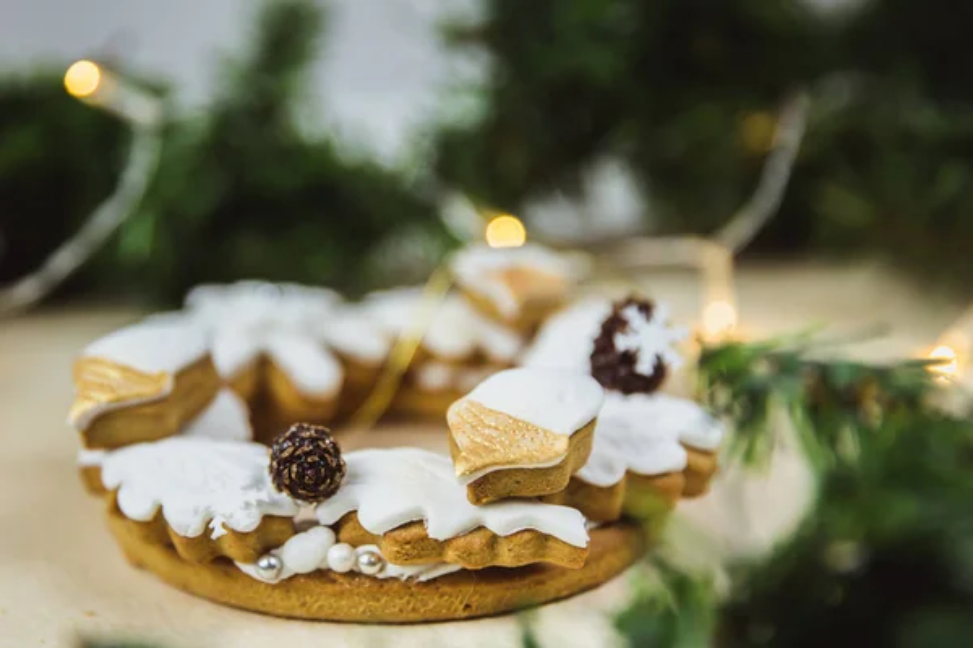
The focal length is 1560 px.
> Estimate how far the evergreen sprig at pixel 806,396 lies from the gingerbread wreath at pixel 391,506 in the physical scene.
Just about 11.1 cm.
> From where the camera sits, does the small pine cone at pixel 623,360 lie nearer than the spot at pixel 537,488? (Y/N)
N
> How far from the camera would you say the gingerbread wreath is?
Roughly 38.1 cm.
